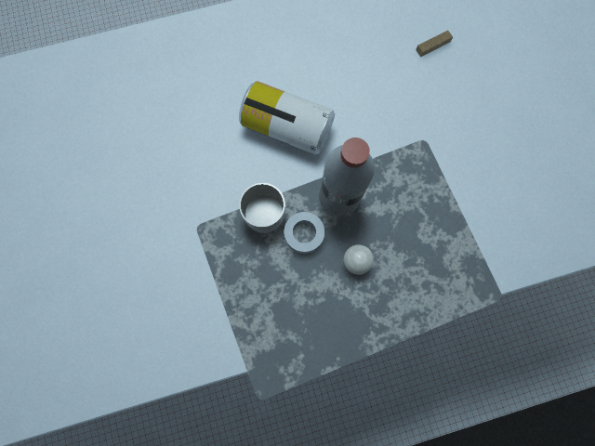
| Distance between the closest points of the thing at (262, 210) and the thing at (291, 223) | 6mm |
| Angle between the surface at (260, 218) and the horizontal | 0 deg |
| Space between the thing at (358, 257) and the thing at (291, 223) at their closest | 35mm |
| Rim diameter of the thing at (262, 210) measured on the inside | 56mm |
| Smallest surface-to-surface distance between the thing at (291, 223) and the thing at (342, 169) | 18mm |
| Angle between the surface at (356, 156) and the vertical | 90 deg |
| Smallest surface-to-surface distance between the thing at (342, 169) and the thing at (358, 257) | 47mm |
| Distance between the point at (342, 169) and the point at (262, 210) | 173mm |
